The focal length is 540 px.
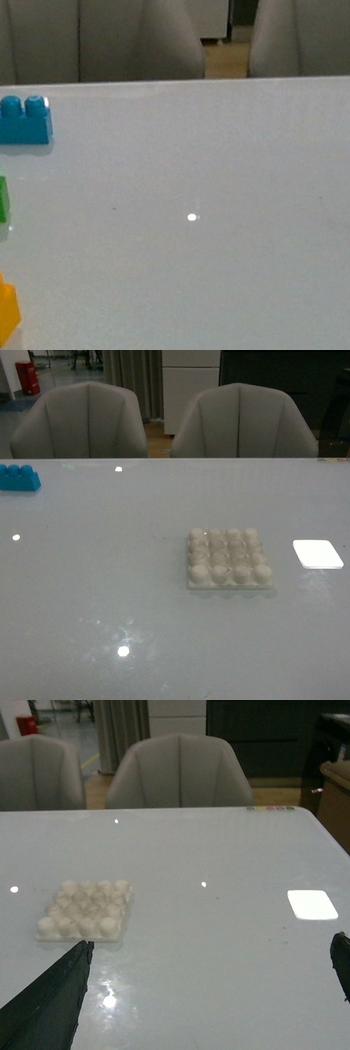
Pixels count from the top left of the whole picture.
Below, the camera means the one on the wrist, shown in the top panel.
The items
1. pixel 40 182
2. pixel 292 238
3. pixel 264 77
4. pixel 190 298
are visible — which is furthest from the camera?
pixel 264 77

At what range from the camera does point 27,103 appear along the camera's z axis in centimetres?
66.8

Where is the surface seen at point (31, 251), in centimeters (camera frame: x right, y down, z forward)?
(-13.6, 7.3, 50.4)

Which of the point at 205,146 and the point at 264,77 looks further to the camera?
the point at 264,77

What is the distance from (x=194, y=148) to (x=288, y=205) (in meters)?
0.161

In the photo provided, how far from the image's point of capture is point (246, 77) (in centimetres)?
98.0

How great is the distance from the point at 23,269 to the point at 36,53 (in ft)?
1.999

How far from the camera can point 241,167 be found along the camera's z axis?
2.145 ft

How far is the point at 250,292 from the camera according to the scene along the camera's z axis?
1.540ft

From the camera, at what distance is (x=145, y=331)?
1.402 ft

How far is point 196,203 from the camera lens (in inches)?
23.00

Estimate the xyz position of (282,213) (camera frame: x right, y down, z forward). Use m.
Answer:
(0.110, 0.039, 0.572)

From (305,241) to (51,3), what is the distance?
0.667m

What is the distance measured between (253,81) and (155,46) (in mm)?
183

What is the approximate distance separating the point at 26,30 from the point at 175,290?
68.2 centimetres

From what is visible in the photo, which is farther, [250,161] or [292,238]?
[250,161]

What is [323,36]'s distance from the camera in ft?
3.365

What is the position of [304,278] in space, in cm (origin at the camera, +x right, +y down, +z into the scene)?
(11.1, 9.0, 48.3)

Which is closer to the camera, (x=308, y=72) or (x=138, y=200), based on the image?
(x=138, y=200)

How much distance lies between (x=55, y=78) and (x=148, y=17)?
0.211 m

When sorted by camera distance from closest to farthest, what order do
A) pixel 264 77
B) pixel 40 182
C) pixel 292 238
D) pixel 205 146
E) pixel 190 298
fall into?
pixel 190 298, pixel 292 238, pixel 40 182, pixel 205 146, pixel 264 77

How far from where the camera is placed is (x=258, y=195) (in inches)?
23.62

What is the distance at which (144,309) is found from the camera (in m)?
0.447
